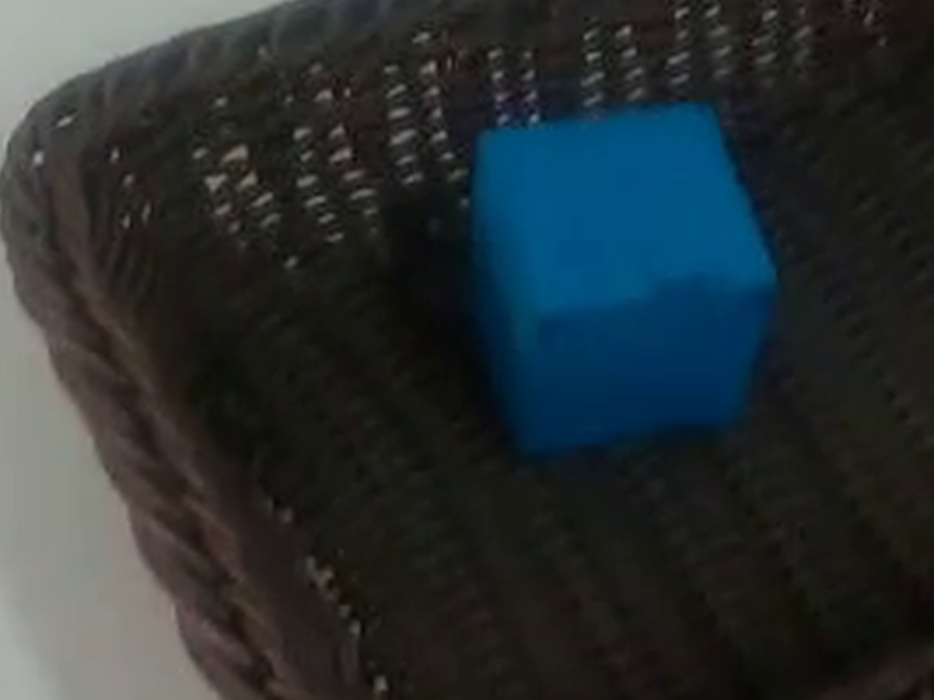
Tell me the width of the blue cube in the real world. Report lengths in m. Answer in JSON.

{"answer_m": 0.060}

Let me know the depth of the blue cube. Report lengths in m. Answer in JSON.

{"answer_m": 0.419}

